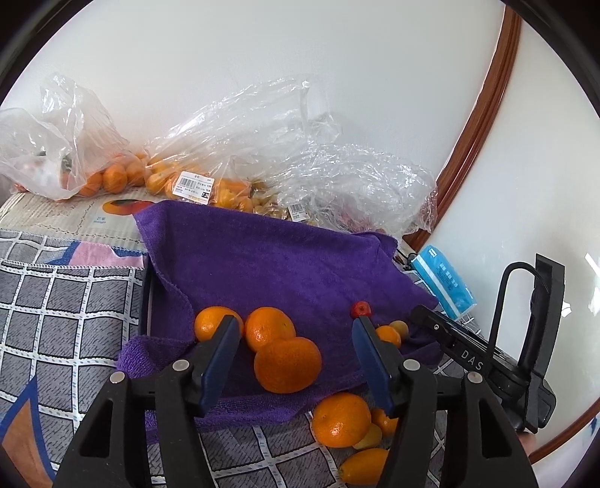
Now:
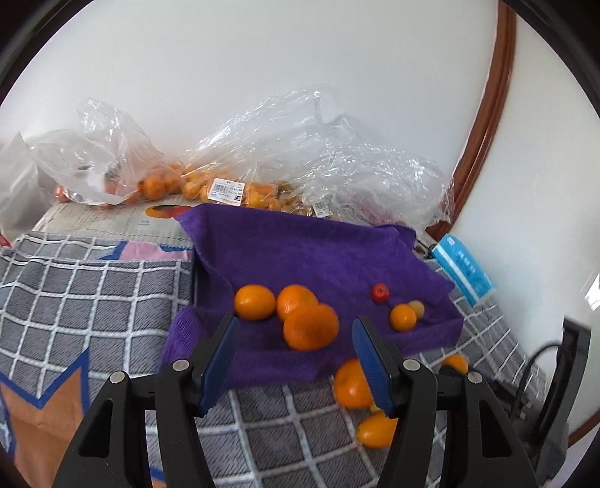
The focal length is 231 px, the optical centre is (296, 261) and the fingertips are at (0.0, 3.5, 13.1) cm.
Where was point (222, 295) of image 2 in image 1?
[180, 318]
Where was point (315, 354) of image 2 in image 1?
[291, 396]
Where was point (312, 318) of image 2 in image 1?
[287, 350]
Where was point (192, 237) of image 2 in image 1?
[147, 242]
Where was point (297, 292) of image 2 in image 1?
[269, 316]
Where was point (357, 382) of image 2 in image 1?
[340, 420]
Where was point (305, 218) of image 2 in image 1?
[279, 222]
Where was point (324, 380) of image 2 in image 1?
[302, 417]
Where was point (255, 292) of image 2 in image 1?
[219, 315]
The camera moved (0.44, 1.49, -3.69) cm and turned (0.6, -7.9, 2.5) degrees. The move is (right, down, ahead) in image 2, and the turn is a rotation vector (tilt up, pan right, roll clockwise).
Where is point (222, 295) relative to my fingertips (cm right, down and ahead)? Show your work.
Same point in image 1: (180, 318)
Lens distortion: too large to triangulate
Depth ≈ 19.8 cm
Right of the camera ≈ -6.6 cm
Down from the camera ≈ 3.1 cm
Offset = (right, down, depth) - fingertips = (-6.6, 3.1, 19.8) - (0.0, 3.5, 13.1) = (-6.6, -0.4, 6.7) cm
Is that point where the fingertips would close? no
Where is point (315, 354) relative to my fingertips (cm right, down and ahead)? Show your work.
Same point in image 1: (291, 396)
Lens distortion: too large to triangulate
Depth ≈ 15.6 cm
Right of the camera ≈ 1.4 cm
Down from the camera ≈ 6.7 cm
Offset = (right, down, depth) - fingertips = (1.4, 6.7, 15.6) - (0.0, 3.5, 13.1) = (1.4, 3.2, 2.5) cm
Is that point where the fingertips would close? no
